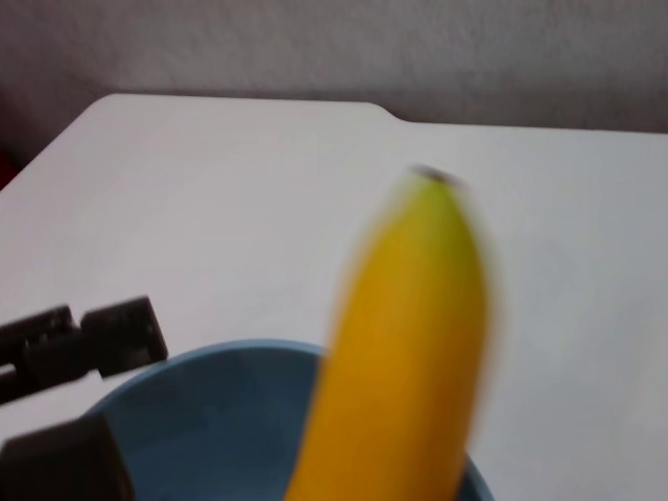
Need to know if the spot at pixel <650, 128> is further from the camera than the spot at pixel <172, 170>.
no

distance the spot at pixel <327, 30> and the spot at pixel <228, 100>
Roughly is fine. Write numbers in words.
eighteen centimetres

What's the distance to the spot at pixel <535, 296> from the camera position? Roughly is fine. Write numbers in words.
thirty-seven centimetres

Find which of the spot at pixel <327, 30> and the spot at pixel <63, 200> lies farther from the camera.
the spot at pixel <63, 200>

Please determine whether the spot at pixel <228, 100> is closer to the camera than the spot at pixel <555, 449>.
no

Say how far the spot at pixel <172, 170> is from the spot at pixel <555, 449>. Roughly is fine. Write numbers in words.
forty-three centimetres

